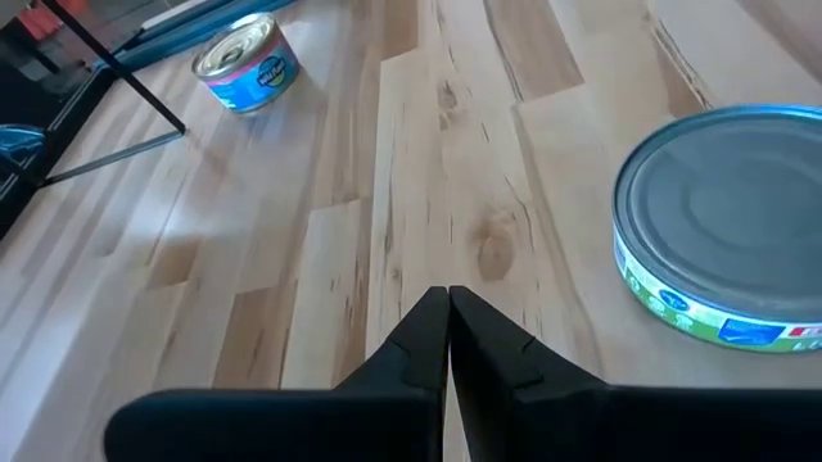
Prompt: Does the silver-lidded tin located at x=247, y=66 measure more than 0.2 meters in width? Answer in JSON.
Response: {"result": false}

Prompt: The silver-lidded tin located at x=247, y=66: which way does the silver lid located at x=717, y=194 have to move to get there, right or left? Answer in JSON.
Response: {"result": "left"}

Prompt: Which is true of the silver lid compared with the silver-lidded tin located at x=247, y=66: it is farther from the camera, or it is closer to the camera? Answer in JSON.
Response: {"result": "closer"}

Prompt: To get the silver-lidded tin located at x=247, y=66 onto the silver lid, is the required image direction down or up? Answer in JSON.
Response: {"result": "down"}

